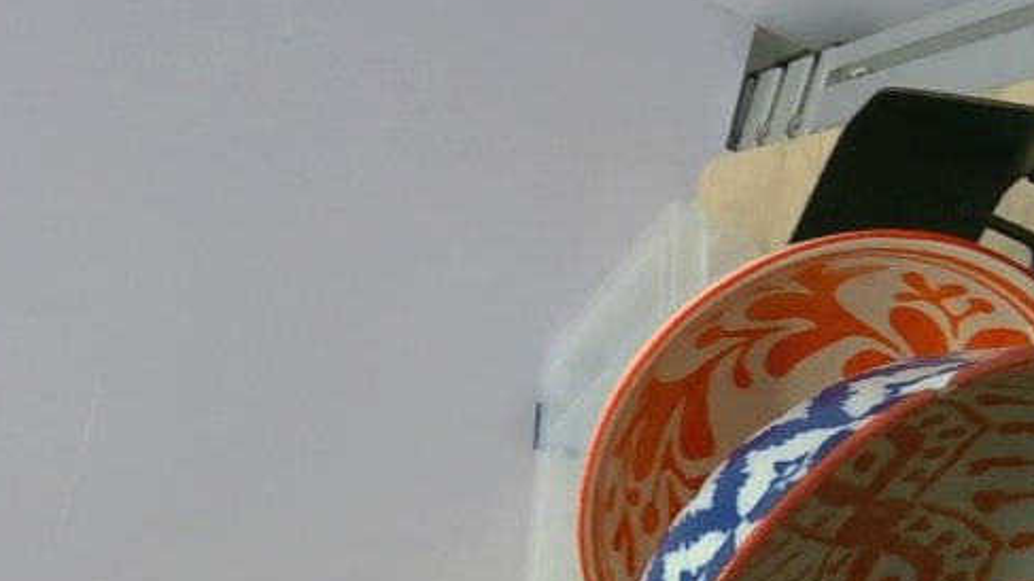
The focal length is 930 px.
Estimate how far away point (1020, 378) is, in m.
0.14
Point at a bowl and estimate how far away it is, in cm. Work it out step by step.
Position in the image: (850, 302)
Edges: (580, 508), (995, 255)
Size in pixels = √((995 − 580)² + (508 − 255)²) = 486 px
Actual size ≈ 9.5 cm
Depth = focal length × actual size ÷ size in pixels = 930 × 9.5 ÷ 486 = 18.2 cm
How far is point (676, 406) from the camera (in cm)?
19.5
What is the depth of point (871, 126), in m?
0.21
